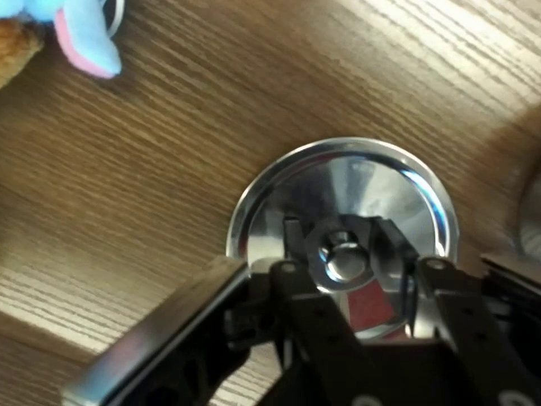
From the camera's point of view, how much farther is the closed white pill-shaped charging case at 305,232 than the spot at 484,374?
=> This photo doesn't show any closed white pill-shaped charging case.
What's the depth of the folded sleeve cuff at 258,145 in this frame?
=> I don't see the folded sleeve cuff anywhere in the frame.
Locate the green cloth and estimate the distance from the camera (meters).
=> I can't spot any green cloth.
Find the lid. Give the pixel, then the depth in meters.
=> 364,175, 0.170 meters
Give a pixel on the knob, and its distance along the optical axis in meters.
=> 346,261, 0.167 meters
